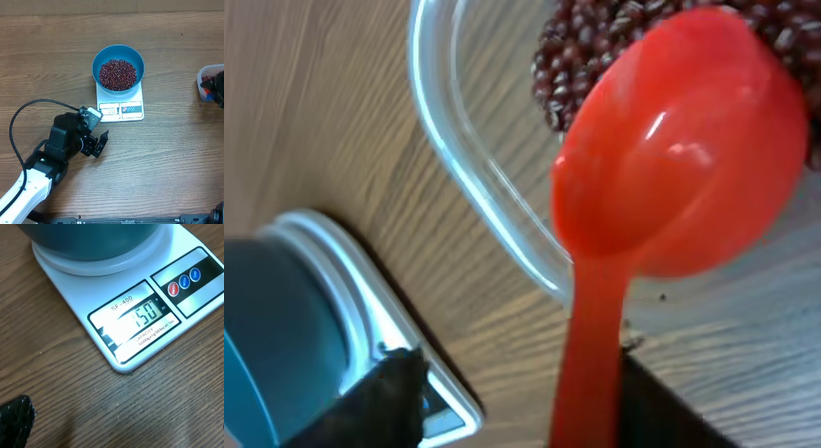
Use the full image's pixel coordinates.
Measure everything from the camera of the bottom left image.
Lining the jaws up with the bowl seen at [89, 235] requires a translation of 1.2in left and 2.9in up.
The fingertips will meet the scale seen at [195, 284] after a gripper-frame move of 2.4in right, 1.2in up and 5.1in forward.
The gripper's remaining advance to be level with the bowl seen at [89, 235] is 3.6in.
